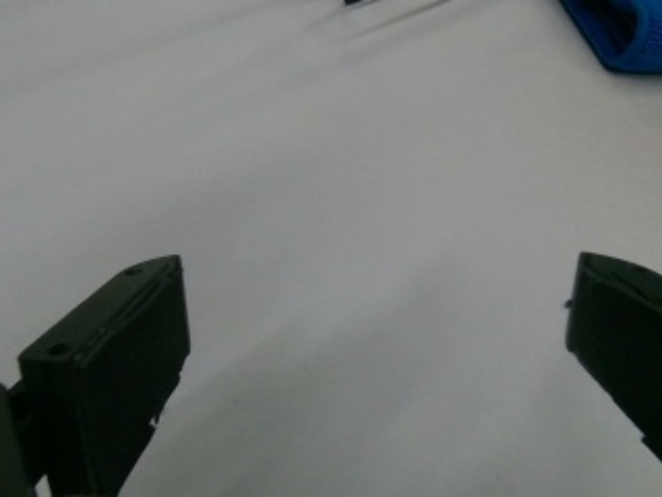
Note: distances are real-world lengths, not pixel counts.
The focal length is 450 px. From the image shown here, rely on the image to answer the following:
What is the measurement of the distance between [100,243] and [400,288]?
102 mm

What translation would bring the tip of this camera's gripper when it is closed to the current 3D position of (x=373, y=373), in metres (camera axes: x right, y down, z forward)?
(0.003, 0.029, 0.019)

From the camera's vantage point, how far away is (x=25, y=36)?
0.211 metres

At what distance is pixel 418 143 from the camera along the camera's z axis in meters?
0.186

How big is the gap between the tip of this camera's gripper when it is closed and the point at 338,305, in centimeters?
3.4

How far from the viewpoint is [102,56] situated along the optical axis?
20.6 cm

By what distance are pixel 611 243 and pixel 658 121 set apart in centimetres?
8.2

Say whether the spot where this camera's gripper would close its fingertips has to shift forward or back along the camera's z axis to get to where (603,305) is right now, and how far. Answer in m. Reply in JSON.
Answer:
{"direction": "back", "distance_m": 0.031}

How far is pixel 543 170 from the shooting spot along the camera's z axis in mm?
181

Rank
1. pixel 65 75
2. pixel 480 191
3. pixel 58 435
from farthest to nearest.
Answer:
pixel 65 75 → pixel 480 191 → pixel 58 435

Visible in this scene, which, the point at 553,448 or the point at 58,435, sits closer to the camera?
the point at 58,435

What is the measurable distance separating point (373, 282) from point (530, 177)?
0.082m

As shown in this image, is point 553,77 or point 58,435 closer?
point 58,435

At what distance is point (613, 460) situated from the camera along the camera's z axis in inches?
4.84

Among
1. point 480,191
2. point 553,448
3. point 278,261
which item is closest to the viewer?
point 553,448

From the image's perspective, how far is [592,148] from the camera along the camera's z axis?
19.0cm

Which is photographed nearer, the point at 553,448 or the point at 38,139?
the point at 553,448

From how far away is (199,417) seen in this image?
0.124 meters

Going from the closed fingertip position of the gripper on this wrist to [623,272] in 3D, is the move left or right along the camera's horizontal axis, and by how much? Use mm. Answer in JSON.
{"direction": "right", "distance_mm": 44}

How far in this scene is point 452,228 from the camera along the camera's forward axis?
16.3 centimetres

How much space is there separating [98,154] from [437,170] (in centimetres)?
13.3

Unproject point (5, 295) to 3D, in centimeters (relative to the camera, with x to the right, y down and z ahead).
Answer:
(-10.2, 1.5, 14.0)

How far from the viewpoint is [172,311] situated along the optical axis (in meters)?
0.084

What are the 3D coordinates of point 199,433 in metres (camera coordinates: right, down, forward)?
(-0.036, 0.050, 0.122)

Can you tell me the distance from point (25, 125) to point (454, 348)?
18.5 centimetres

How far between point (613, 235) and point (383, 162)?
9.0 cm

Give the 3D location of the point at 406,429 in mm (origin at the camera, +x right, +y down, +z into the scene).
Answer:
(21, 50, 125)
